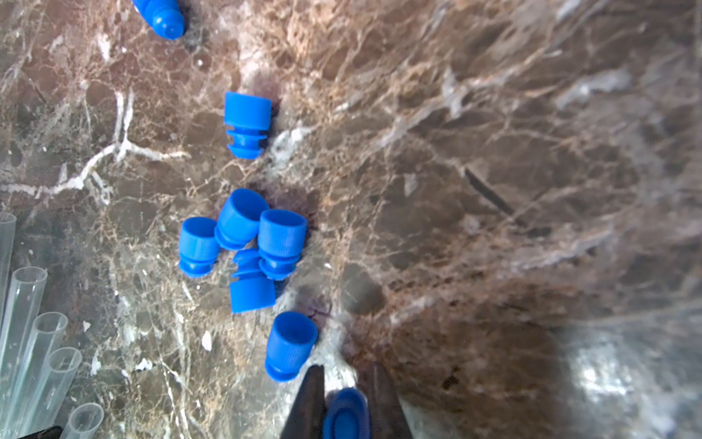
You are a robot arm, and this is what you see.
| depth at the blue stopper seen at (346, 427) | 3.2 inches. |
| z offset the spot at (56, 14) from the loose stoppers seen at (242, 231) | 2.1 inches. |
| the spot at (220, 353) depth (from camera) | 5.1 inches. |
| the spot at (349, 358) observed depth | 4.1 inches. |
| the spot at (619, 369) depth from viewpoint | 3.0 inches. |
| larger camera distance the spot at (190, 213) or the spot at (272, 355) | The spot at (190, 213). |
